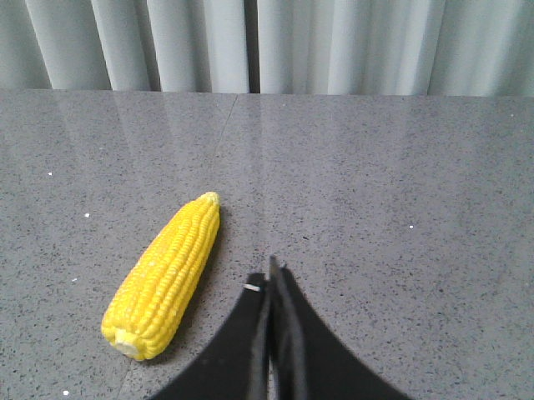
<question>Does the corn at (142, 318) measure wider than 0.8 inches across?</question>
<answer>yes</answer>
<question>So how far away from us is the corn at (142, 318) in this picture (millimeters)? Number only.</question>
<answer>278</answer>
